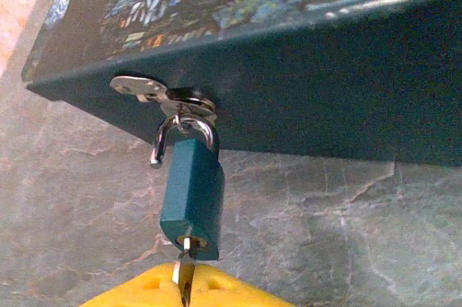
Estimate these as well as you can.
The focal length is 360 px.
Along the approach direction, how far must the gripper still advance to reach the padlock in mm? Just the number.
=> 7
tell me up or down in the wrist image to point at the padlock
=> up
